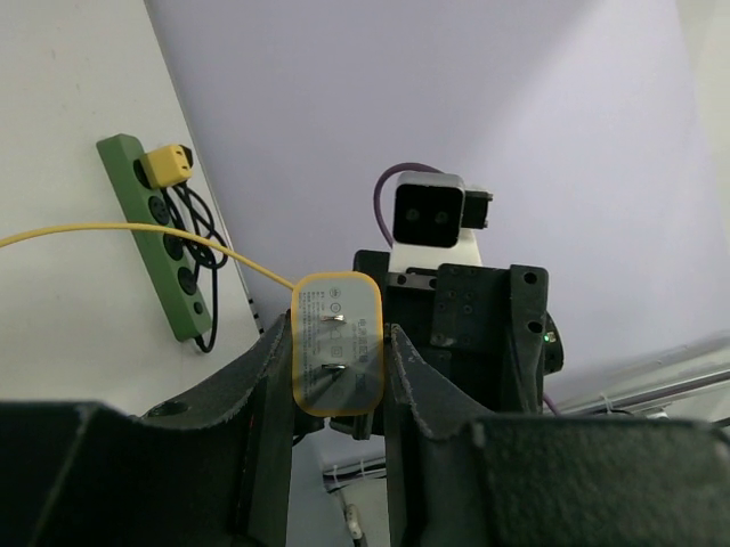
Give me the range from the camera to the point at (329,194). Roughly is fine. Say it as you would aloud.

Eighty-four centimetres.

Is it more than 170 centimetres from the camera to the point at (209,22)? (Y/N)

N.

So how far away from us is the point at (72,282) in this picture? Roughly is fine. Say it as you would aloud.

Forty centimetres.

